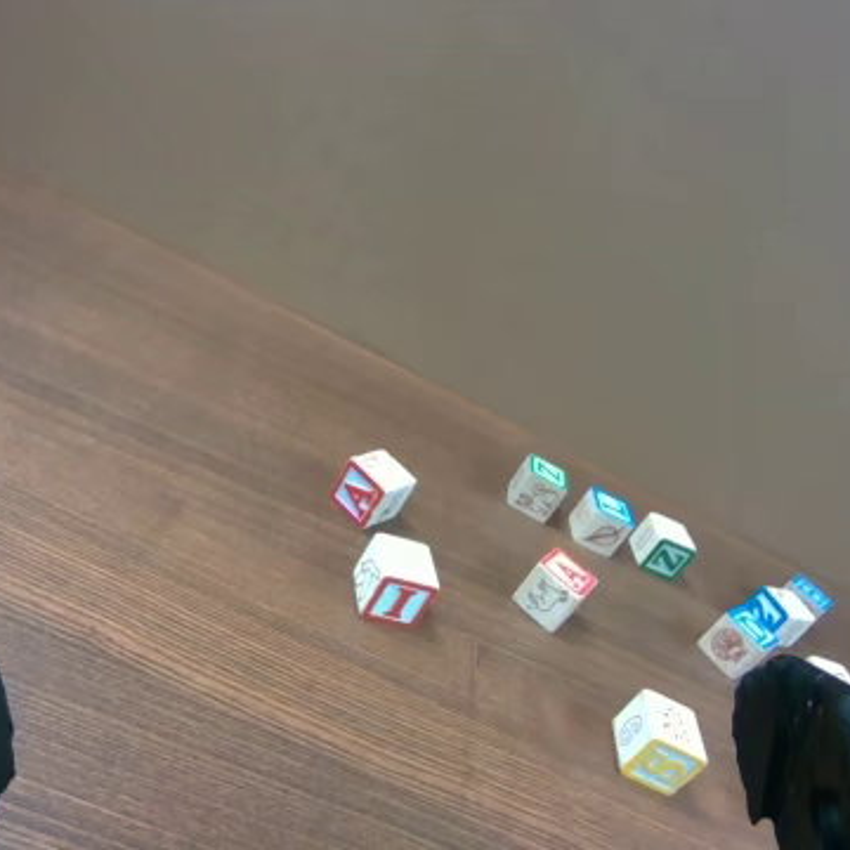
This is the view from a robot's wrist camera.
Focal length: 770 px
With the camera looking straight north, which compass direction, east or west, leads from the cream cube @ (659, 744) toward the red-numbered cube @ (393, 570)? west
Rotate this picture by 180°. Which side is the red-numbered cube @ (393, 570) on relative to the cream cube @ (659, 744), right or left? right
